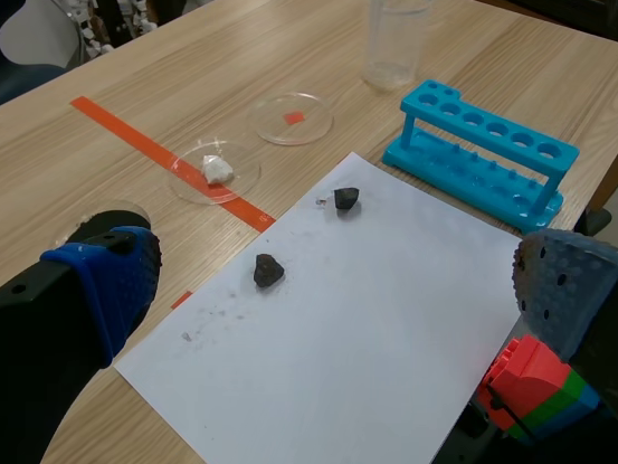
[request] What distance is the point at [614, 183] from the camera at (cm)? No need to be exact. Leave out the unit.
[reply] 94
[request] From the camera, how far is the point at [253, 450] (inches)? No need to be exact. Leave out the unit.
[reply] 11
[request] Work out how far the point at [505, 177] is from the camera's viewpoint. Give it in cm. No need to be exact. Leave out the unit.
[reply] 42
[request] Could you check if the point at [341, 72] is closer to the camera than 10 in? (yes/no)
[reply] No
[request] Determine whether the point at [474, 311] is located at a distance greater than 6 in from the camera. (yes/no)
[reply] Yes
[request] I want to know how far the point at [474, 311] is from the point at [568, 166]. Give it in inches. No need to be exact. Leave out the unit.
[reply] 5
